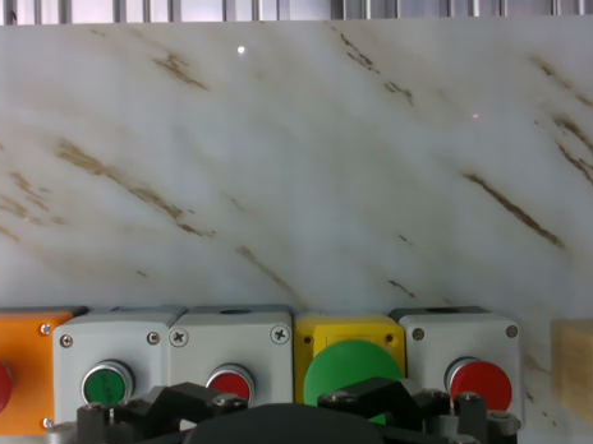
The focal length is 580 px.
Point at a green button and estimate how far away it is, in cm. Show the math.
Position in the image: (353, 361)
Endpoints: (305, 381), (387, 354)
Size in the image = √((387 − 305)² + (381 − 354)²) = 86 px
Real size ≈ 5.1 cm
Distance = focal length × real size ÷ size in the image = 580 × 5.1 ÷ 86 = 34.4 cm
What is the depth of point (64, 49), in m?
0.42
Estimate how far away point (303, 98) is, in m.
0.42
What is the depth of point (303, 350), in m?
0.35
